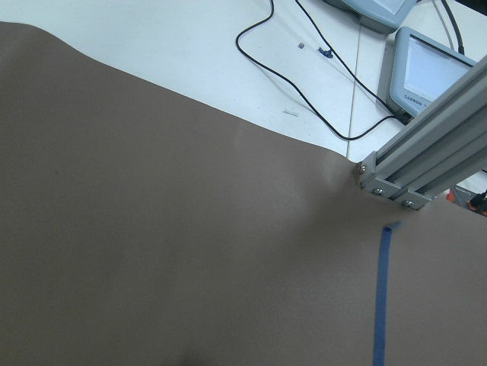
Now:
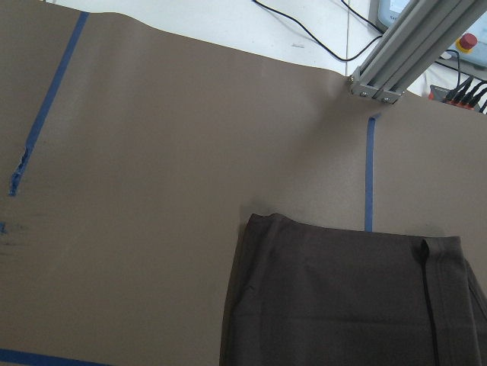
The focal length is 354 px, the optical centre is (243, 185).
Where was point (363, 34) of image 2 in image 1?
[370, 111]
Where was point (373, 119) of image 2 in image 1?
[388, 229]
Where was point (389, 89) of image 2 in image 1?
[416, 190]
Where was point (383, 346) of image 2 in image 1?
out of view
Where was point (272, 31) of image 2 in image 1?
[260, 91]
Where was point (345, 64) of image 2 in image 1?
[347, 143]
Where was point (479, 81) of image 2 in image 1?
out of view
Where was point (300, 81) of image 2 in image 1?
[289, 161]
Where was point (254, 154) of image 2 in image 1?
[202, 268]
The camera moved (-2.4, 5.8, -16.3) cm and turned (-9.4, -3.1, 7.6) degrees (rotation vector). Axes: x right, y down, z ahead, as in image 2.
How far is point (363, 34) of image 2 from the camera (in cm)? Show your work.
Match in image 1: (370, 111)
Lens distortion: small
Without the rotation = (370, 111) rotated by (9.4, 3.1, -7.6) degrees = (384, 26)
Parallax in x = 384 - 363 = 21 px
Pixels from centre = 384 - 243 = 141 px
Depth = (focal length * move right - pixels from centre * move ahead) / parallax = (354 * (-2.4) - 141 * (-16.3)) / 21 = (-849.6 - (-2298.3)) / 21 = 1448.7 / 21 = 69.0 cm
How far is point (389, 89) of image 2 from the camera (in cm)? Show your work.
Match in image 1: (416, 190)
Lens distortion: small
Without the rotation = (416, 190) rotated by (9.4, 3.1, -7.6) degrees = (439, 105)
Parallax in x = 439 - 389 = 50 px
Pixels from centre = 439 - 243 = 196 px
Depth = (focal length * move right - pixels from centre * move ahead) / parallax = (354 * (-2.4) - 196 * (-16.3)) / 50 = (-849.6 - (-3194.8)) / 50 = 2345.2 / 50 = 46.9 cm
